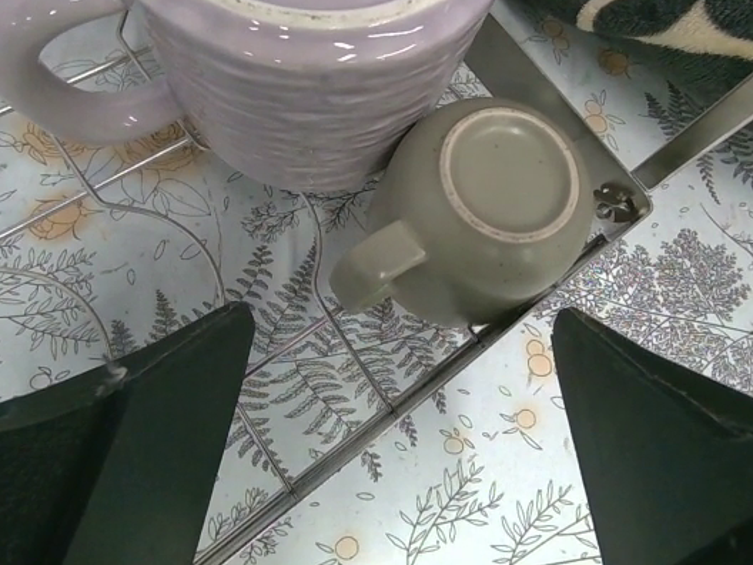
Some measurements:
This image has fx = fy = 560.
Suppose the lilac mug stays put and the cup gets nudged away from it. Seen from the camera, does the cup slide right or left?
Right.

If a detector's box slid from the lilac mug onto the cup by mistake, did it slide left or right?
Right.

Trimming the image upward from its lower edge, which of the lilac mug or the cup is the last to be trimmed off?
The lilac mug.

Which of the lilac mug or the cup leaves more empty space between itself and the top of the image?
The cup.

